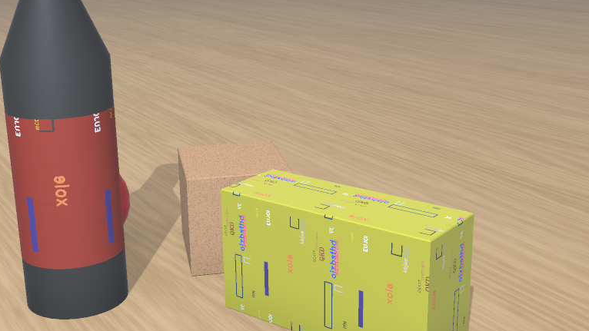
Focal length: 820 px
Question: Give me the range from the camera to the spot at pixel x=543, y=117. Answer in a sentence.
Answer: The spot at pixel x=543, y=117 appears at a camera distance of 116.6cm.

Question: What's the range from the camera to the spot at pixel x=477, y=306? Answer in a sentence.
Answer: The range from the camera to the spot at pixel x=477, y=306 is 61.1cm.

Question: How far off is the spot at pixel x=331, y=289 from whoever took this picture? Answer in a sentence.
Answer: Measured from the camera, the spot at pixel x=331, y=289 is 54.5cm away.

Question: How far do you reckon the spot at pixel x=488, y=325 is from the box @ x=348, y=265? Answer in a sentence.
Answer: The real-world distance between the spot at pixel x=488, y=325 and the box @ x=348, y=265 is approximately 12.5cm.

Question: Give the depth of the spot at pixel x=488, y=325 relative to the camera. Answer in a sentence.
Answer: Seen from the camera, the spot at pixel x=488, y=325 lies at a depth of 58.2cm.

